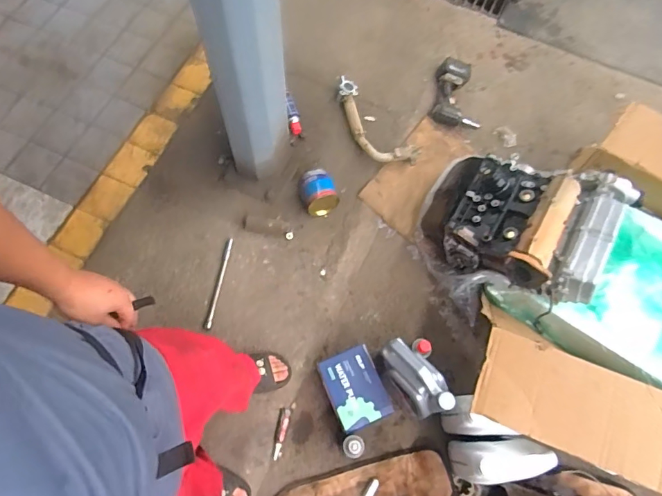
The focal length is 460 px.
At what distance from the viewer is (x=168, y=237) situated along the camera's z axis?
5.315ft

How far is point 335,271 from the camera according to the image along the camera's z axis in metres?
1.56

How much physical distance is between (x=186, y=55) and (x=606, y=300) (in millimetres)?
1768

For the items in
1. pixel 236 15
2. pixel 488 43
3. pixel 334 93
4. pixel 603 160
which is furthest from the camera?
pixel 488 43

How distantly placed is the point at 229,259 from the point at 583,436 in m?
1.12

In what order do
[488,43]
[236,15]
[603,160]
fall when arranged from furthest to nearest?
[488,43], [603,160], [236,15]

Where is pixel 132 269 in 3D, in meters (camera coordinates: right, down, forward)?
(-0.704, 0.075, 1.623)

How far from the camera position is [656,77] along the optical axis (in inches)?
75.07

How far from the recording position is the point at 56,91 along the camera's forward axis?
6.172ft

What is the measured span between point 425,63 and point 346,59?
0.34m

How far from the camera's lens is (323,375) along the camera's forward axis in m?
1.36

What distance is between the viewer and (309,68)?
1980 millimetres

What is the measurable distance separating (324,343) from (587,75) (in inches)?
60.29

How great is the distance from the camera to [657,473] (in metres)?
1.11

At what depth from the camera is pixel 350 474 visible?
1.37 m

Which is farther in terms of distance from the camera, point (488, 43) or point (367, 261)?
point (488, 43)

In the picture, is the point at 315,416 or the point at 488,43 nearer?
the point at 315,416

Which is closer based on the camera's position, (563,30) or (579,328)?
(579,328)

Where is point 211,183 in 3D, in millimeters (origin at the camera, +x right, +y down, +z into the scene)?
(-435, -235, 1657)

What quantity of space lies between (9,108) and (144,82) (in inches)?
22.24

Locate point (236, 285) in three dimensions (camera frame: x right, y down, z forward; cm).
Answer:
(-31.3, 12.5, 150.6)

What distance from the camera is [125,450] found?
0.42 metres

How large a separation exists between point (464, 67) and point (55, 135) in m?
1.61
